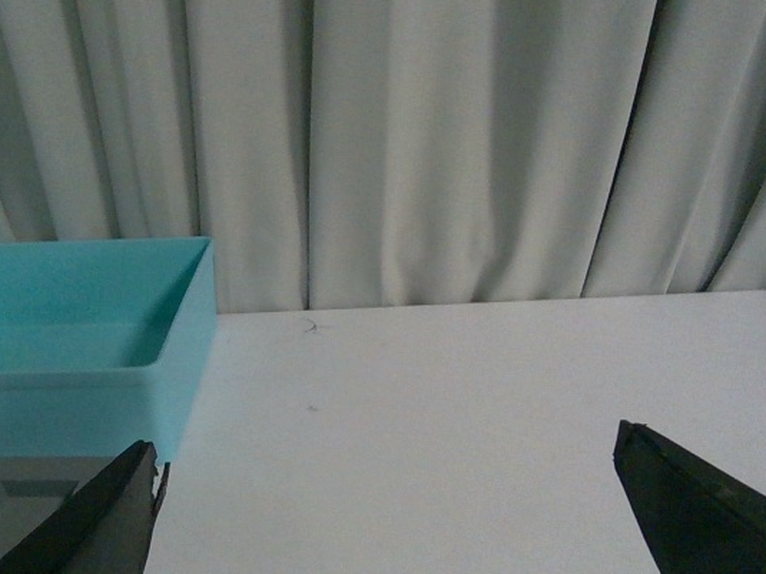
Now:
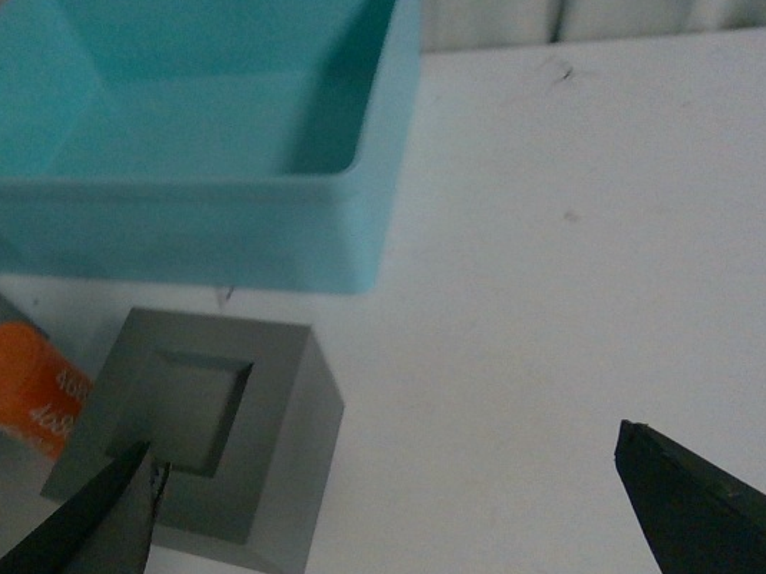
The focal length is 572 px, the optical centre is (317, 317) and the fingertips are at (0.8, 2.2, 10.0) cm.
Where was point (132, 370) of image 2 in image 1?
out of view
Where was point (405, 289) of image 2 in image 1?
[198, 459]
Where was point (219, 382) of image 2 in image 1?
[50, 505]
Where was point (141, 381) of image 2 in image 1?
out of view
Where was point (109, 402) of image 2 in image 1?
out of view
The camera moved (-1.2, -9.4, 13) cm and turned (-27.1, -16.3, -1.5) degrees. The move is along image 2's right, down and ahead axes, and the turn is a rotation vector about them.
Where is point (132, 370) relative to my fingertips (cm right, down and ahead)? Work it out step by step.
In image 1: out of view, so can't triangulate
Depth ≈ 25.0 cm
Right of the camera = (x − centre x) × depth / focal length = (132 − 317) × 25.0 / 572 = -8.1 cm
Down from the camera = (y − centre y) × depth / focal length = (370 − 317) × 25.0 / 572 = 2.3 cm
Offset = (right, down, depth) − fingertips = (-8.1, 2.3, 25.0) − (0.8, 2.2, 10.0) = (-8.9, 0.1, 15.0) cm
Between the fingers? no
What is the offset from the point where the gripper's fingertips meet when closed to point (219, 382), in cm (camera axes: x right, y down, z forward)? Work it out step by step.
In image 1: (50, 505)
Lens distortion: small
Without the rotation = (50, 505) rotated by (27.1, 16.3, 1.5) degrees = (236, 218)
Disparity in y = 218 − 382 = -164 px
Pixels from centre = 218 − 317 = -99 px
Depth = (focal length × move down − pixels from centre × move ahead) / disparity = (572 × (-9.4) − (-99) × 13) / (-164) = (-5376.8 − (-1287)) / (-164) = -4089.8 / (-164) = 24.9 cm
Right of the camera = (x − centre x) × depth / focal length = (219 − 317) × 24.9 / 572 = -4.3 cm
Down from the camera = (y − centre y) × depth / focal length = (382 − 317) × 24.9 / 572 = 2.8 cm
Offset = (right, down, depth) − fingertips = (-4.3, 2.8, 24.9) − (0.8, 2.2, 10.0) = (-5.1, 0.6, 14.9) cm
Between the fingers? no
